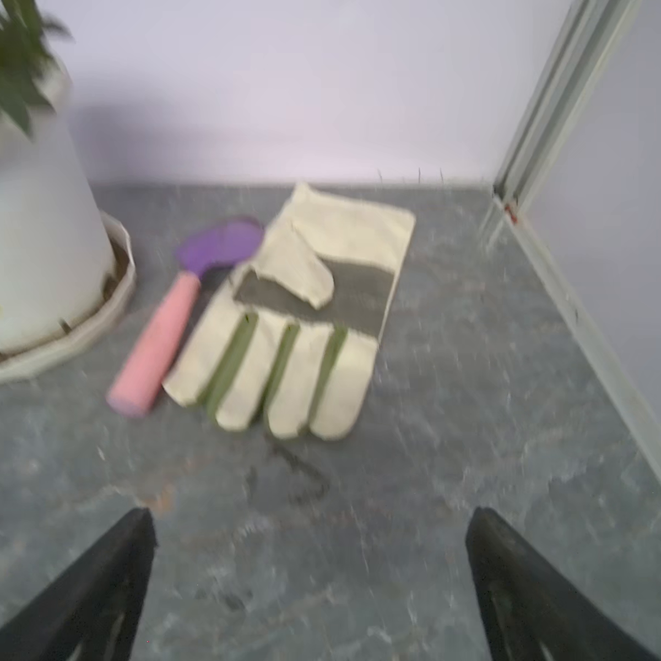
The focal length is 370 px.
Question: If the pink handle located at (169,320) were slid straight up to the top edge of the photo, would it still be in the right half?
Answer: no

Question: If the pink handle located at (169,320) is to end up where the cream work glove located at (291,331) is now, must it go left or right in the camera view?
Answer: right

